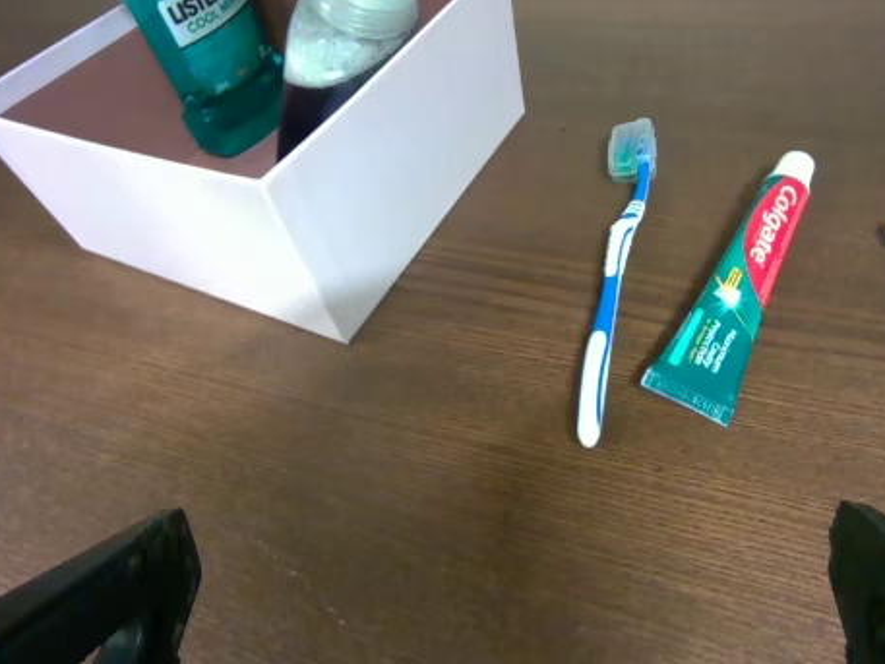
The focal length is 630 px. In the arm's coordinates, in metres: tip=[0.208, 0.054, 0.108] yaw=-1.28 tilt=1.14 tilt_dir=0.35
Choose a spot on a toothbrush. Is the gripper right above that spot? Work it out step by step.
Toothbrush: pixel (634, 142)
Going straight down, the gripper lands: below the image
Error right in the image ≈ 0.056 m
Error up in the image ≈ 0.246 m
Image right, in the arm's axes = (cos(yaw), sin(yaw)) = (cos(-1.28), sin(-1.28)) = (0.287, -0.958)
Image up, in the arm's axes = (-sin(yaw), cos(yaw)) = (0.958, 0.287)
Move = error right × image right + error up × image up = 0.056 × (0.287, -0.958) + 0.246 × (0.958, 0.287) = (0.252, 0.017) m
Goal = tip + move = (0.208, 0.054) + (0.252, 0.017) = (0.460, 0.071) m
Length of the move = √(0.252² + 0.017²) = 0.253 m
Lined up (within 0.02 m)? 0.253 ≥ 0.02, so no
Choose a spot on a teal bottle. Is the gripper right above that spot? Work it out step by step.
Teal bottle: pixel (186, 2)
Going straight down, the gripper lands: below the image
Error right in the image ≈ -0.171 m
Error up in the image ≈ 0.302 m
Image right, in the arm's axes = (cos(yaw), sin(yaw)) = (cos(-1.28), sin(-1.28)) = (0.287, -0.958)
Image up, in the arm's axes = (-sin(yaw), cos(yaw)) = (0.958, 0.287)
Move = error right × image right + error up × image up = -0.171 × (0.287, -0.958) + 0.302 × (0.958, 0.287) = (0.240, 0.250) m
Goal = tip + move = (0.208, 0.054) + (0.240, 0.250) = (0.448, 0.304) m
Length of the move = √(0.240² + 0.250²) = 0.347 m
Lined up (within 0.02 m)? 0.347 ≥ 0.02, so no
